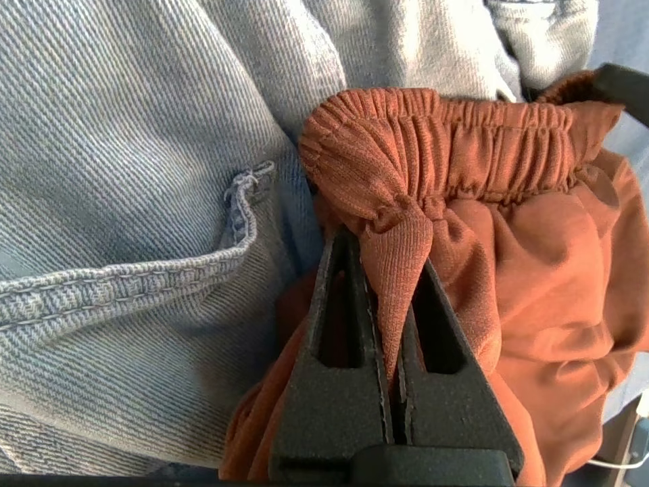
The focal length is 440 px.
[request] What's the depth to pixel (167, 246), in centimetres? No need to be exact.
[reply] Around 12 cm.
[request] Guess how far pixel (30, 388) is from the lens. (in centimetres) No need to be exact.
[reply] I'd say 10 cm.
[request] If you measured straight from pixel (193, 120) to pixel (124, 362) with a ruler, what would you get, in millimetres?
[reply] That's roughly 65 mm.
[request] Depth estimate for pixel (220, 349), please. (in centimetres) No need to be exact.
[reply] The depth is 14 cm.
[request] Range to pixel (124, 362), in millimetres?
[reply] I'd estimate 114 mm.
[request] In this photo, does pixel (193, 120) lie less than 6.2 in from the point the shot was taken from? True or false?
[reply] true
